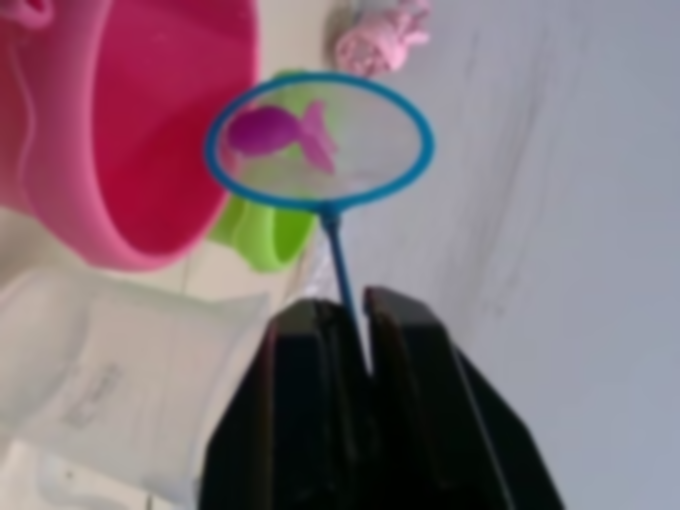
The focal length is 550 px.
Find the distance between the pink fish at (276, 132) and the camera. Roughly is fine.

0.19 m.

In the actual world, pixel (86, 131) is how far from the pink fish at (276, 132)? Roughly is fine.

0.07 m.

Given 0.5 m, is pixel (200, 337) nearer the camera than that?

Yes.

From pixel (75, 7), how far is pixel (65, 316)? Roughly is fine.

0.17 m.

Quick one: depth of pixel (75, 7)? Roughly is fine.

0.13 m.

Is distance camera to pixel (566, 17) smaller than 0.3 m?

No.

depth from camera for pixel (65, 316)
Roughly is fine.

0.25 m.

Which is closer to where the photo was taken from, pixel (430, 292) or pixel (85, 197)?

Pixel (85, 197).

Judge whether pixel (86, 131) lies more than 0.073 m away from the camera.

Yes.

